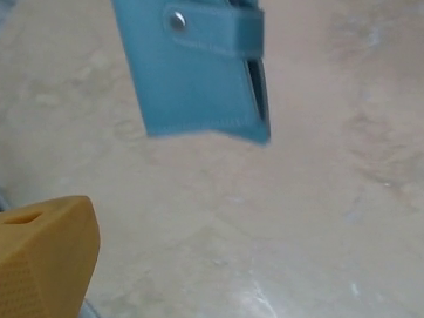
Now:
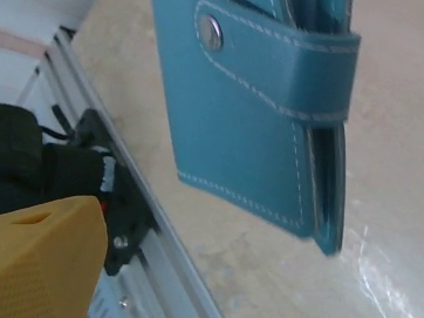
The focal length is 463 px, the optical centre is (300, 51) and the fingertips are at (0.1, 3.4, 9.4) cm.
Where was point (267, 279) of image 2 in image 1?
[171, 309]
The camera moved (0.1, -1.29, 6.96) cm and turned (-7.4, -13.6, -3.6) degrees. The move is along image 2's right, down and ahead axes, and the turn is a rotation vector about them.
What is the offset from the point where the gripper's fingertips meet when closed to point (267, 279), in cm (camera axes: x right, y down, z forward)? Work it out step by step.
Match in image 1: (171, 309)
Lens distortion: small
With the camera's turn undone = (171, 309) rotated by (7.4, 13.6, 3.6) degrees = (276, 223)
Parallax in y = 223 − 279 = -56 px
Pixels from centre = 223 − 51 = 172 px
Depth = (focal length × move down − pixels from centre × move ahead) ÷ parallax = (463 × (-1.29) − 172 × 6.96) ÷ (-56) = (-597.27 − 1197.12) ÷ (-56) = -1794.39 ÷ (-56) = 32.0 cm
Right of the camera ≈ -2.3 cm
Down from the camera ≈ 16.0 cm
From the fingertips = (right, down, depth) − fingertips = (-2.3, 16.0, 32.0) − (0.1, 3.4, 9.4) = (-2.4, 12.6, 22.6) cm
Between the fingers? no
